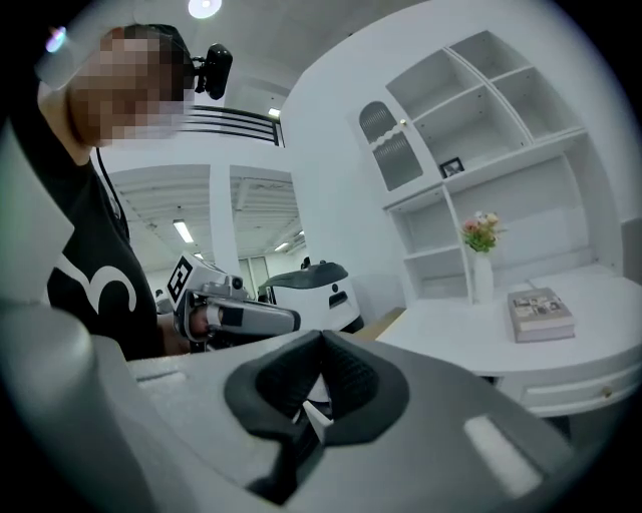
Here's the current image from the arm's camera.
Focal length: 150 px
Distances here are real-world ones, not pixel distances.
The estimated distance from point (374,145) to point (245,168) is 1.535 m.
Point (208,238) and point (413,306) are 4.678 m apart.
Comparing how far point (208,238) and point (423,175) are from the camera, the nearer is point (423,175).
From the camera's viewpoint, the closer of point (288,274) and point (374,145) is point (374,145).
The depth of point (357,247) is 1.211 m.
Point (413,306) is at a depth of 0.673 m.
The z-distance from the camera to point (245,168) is 1.536 m.
